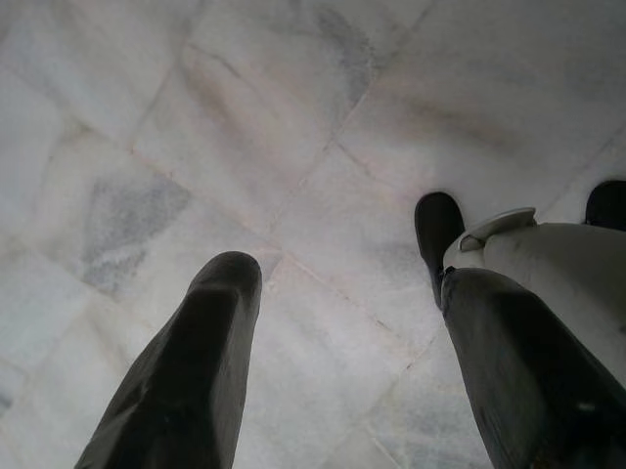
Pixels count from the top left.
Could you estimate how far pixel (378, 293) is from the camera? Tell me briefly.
The camera is 647 mm from pixel (378, 293).
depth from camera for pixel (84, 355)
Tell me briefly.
746 mm or so.
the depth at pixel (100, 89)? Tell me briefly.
I'd estimate 667 mm.
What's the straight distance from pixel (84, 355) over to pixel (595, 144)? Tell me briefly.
Approximately 922 mm.
